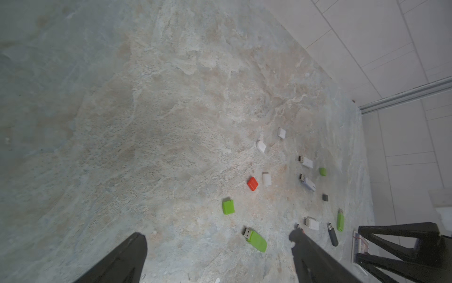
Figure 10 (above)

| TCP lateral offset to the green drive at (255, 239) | 6 cm to the right |
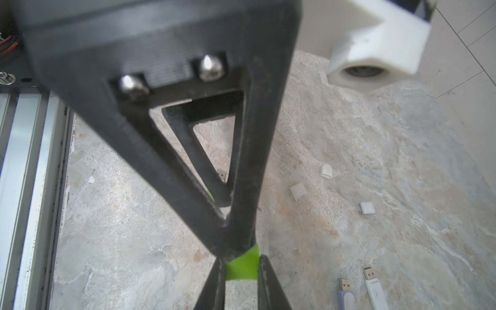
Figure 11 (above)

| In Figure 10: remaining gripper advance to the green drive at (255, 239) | 10 cm |
